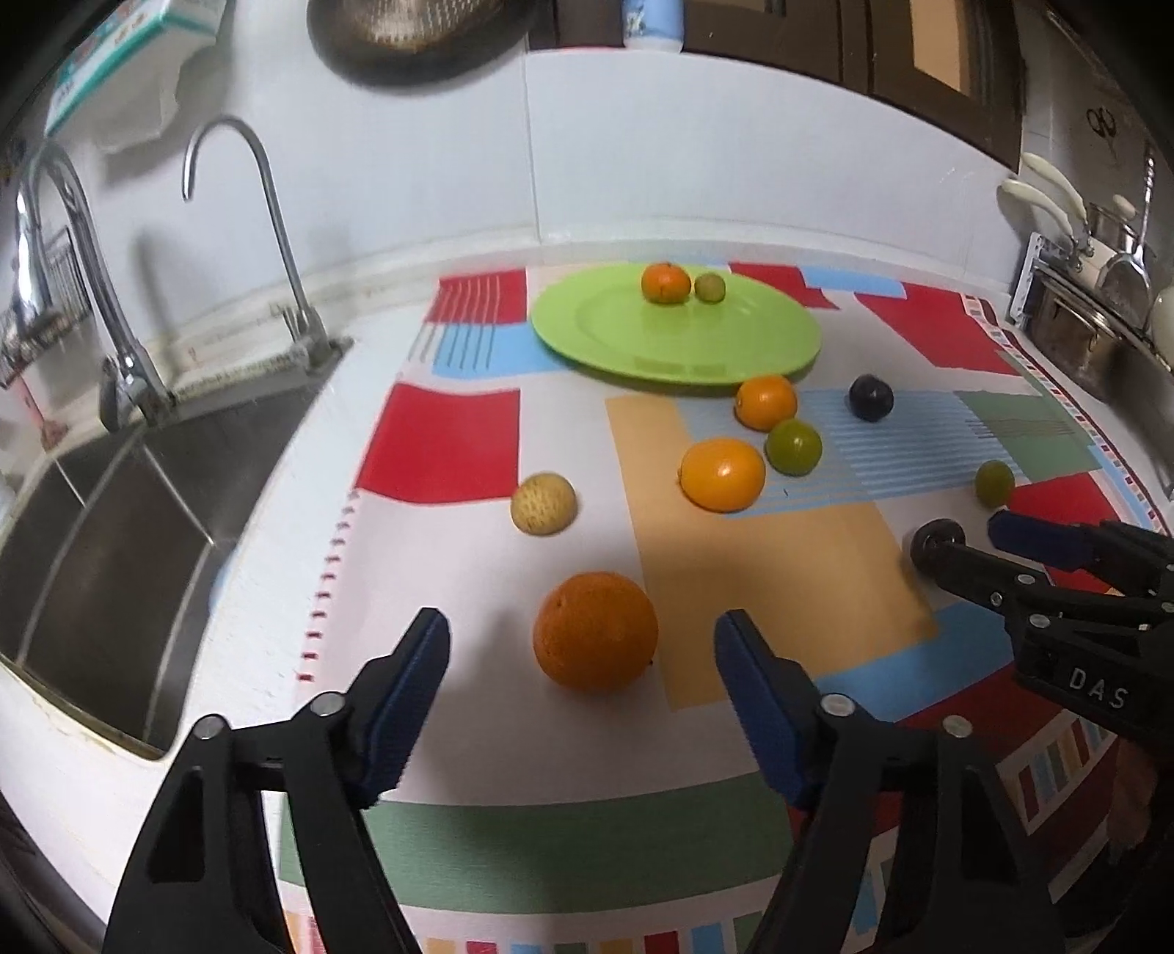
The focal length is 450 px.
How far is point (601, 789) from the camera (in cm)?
11.9
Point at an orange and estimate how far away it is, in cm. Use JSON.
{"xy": [596, 630], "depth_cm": 12.4}
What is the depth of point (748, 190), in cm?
35.7
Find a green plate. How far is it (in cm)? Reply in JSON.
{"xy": [596, 319], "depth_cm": 32.2}
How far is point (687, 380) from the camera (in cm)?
23.7
